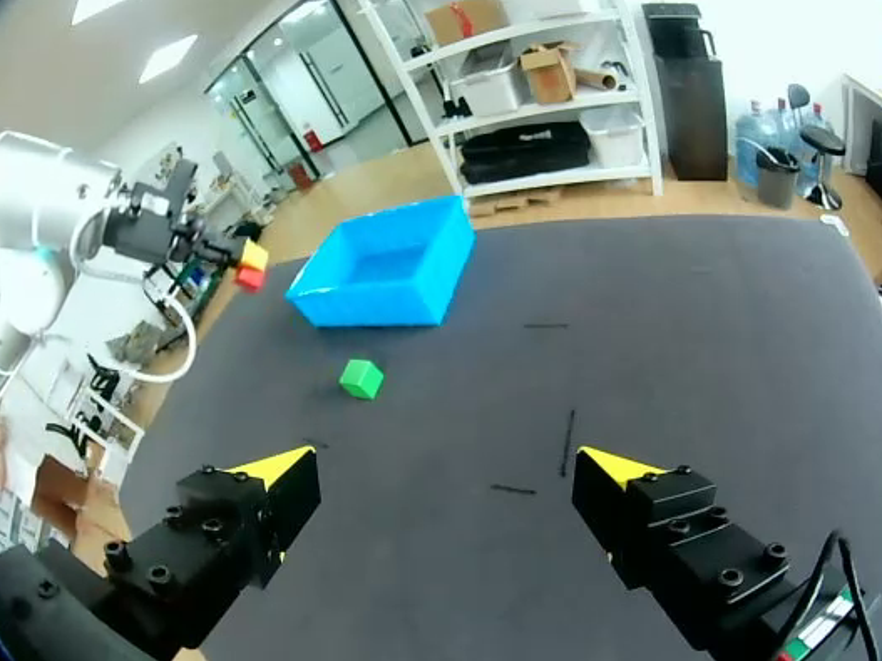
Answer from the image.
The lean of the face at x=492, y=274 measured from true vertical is 90°.
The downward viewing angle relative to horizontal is 42°.
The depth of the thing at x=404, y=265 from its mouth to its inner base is 72 mm.
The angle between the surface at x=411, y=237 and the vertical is 6°.
